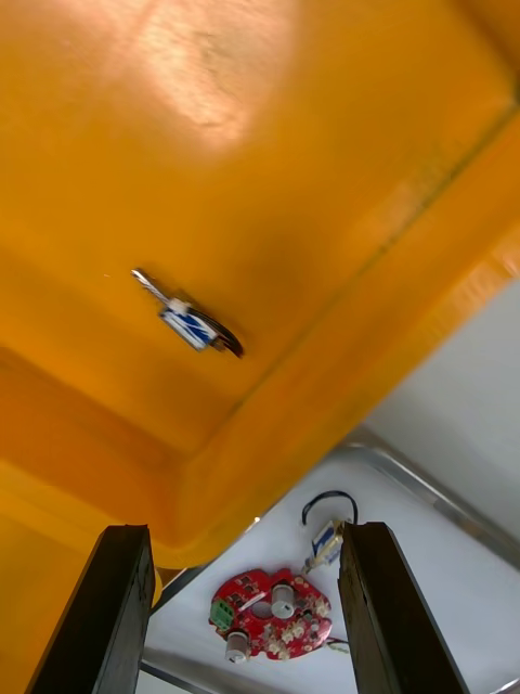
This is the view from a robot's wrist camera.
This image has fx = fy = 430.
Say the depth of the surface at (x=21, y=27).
Somewhere near 0.179 meters.
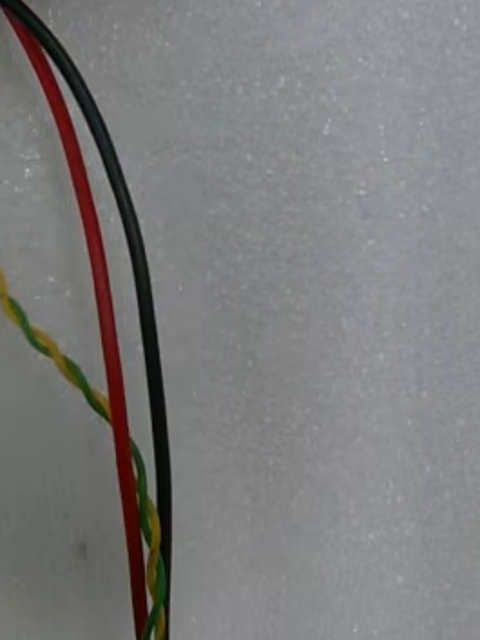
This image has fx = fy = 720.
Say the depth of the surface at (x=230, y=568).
Somewhere near 0.113 meters.
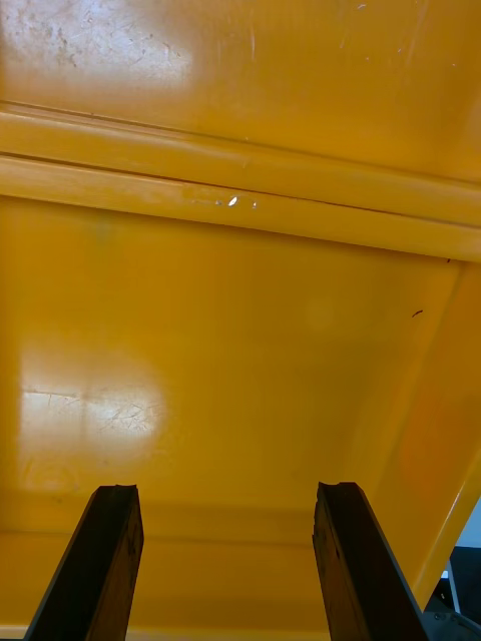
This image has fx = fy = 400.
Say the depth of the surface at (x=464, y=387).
Somewhere near 0.237 meters.
